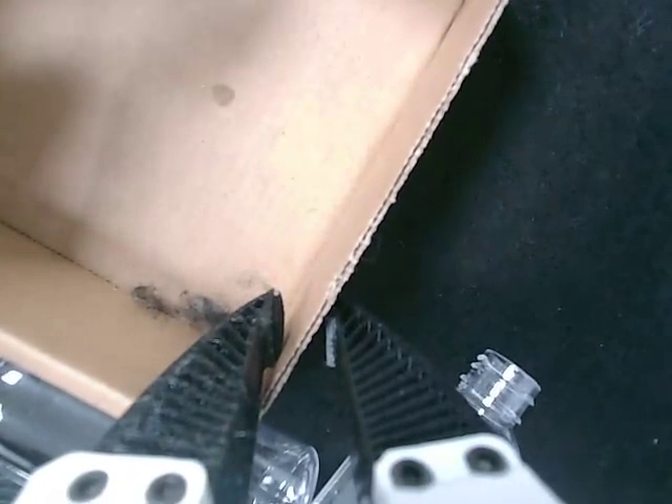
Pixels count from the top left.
(1) What's the depth of the point at (454,450) in this frame?
Solution: 8.0 cm
(2) i need the depth for the point at (211,175)
Solution: 14.8 cm
(3) From this vantage point, how far off is the point at (333,470)?
Solution: 15.7 cm
(4) Work out how far the point at (236,467) is from the camera's viewpoint.
Solution: 8.8 cm
(5) Give me the range from the camera to the point at (616,468).
Solution: 15.7 cm
(6) what is distance of the point at (667,431) to the camera
Solution: 15.7 cm
(7) What is the distance between the point at (616,468) and the point at (454,450), measured point to point?
Solution: 11.4 cm
(8) Where along the depth axis is the point at (195,108), counting from the camera?
Solution: 15.0 cm
